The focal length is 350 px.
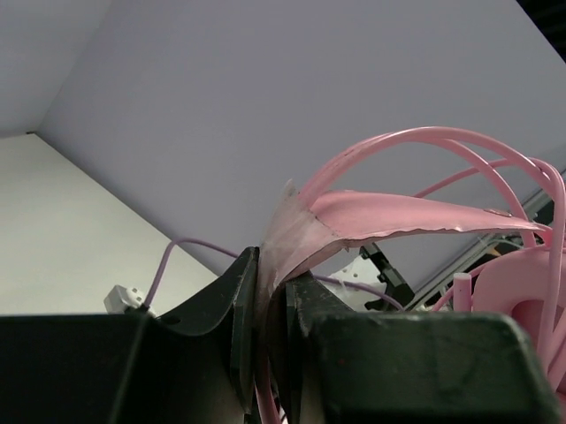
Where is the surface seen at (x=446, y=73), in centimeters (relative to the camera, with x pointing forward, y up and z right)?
(75.9, 31.7, 35.6)

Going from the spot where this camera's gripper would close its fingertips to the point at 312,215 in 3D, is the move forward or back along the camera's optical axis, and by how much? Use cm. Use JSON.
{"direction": "back", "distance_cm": 2.3}

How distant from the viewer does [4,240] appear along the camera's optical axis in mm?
590

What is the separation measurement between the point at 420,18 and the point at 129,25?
2.109ft

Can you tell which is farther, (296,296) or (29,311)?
(29,311)

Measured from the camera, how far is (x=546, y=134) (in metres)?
0.795

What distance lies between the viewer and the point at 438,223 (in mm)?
146

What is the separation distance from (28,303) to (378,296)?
55.2 cm

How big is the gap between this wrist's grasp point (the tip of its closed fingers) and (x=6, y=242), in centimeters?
64.9

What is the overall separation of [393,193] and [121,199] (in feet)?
2.353

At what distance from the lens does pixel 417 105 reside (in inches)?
31.09

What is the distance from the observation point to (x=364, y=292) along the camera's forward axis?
0.534 m

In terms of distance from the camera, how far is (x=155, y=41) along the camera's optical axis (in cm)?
78.6

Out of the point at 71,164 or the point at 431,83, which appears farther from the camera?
the point at 71,164

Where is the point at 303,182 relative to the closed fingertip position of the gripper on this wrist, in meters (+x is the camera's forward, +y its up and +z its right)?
(0.724, 0.103, 0.052)

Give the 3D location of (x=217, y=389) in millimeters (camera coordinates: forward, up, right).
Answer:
(67, -34, -13)

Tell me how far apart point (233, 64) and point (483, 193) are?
2.234 feet

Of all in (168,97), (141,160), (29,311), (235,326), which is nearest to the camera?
(235,326)

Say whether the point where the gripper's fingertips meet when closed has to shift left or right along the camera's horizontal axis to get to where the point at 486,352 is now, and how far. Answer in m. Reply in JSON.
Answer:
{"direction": "right", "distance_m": 0.024}

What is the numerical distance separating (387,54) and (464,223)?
2.357ft

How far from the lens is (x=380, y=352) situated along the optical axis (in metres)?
0.031

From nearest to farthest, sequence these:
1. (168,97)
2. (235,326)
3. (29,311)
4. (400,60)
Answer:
1. (235,326)
2. (29,311)
3. (400,60)
4. (168,97)

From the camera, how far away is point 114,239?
780 mm

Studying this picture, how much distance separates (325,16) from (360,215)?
74.6cm

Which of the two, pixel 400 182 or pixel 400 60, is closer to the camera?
pixel 400 60

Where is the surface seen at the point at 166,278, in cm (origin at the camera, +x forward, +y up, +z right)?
(81.0, -14.5, -27.9)

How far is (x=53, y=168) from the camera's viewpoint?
811 millimetres
